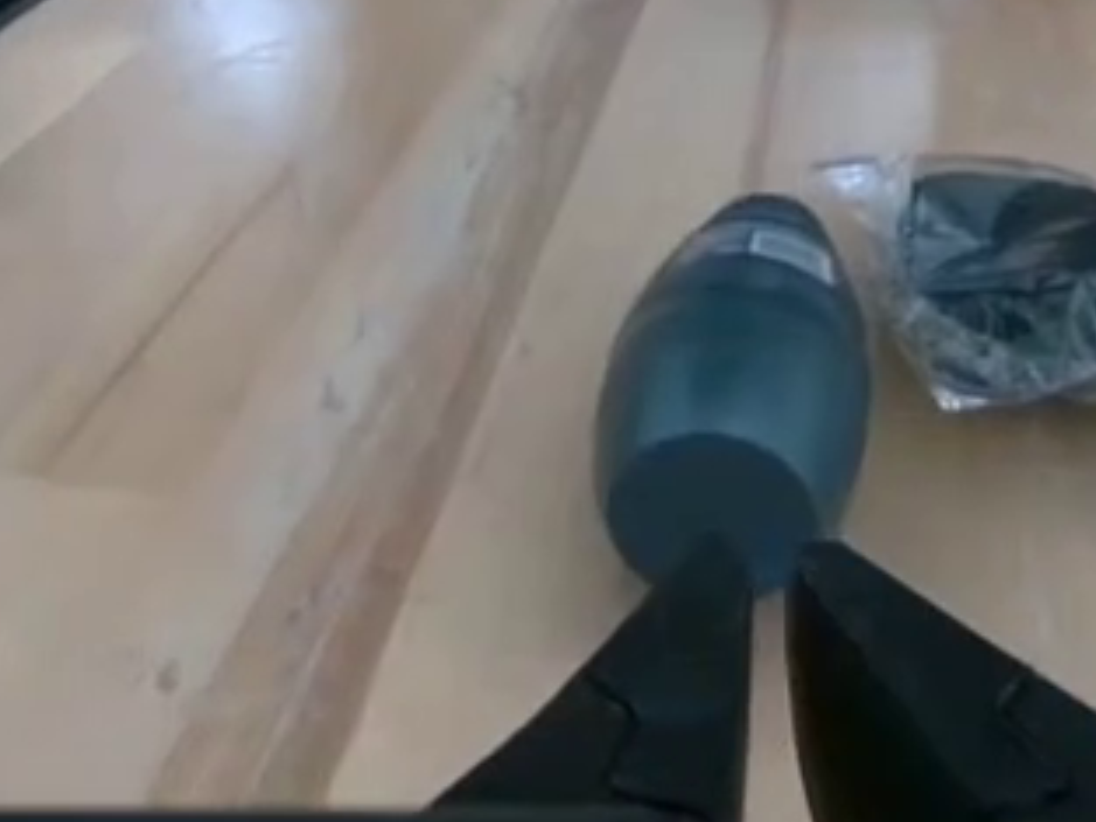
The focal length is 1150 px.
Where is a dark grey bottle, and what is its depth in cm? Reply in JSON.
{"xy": [733, 400], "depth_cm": 16.1}
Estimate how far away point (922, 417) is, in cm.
22.9
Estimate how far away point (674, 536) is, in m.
0.165
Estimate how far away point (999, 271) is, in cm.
23.1
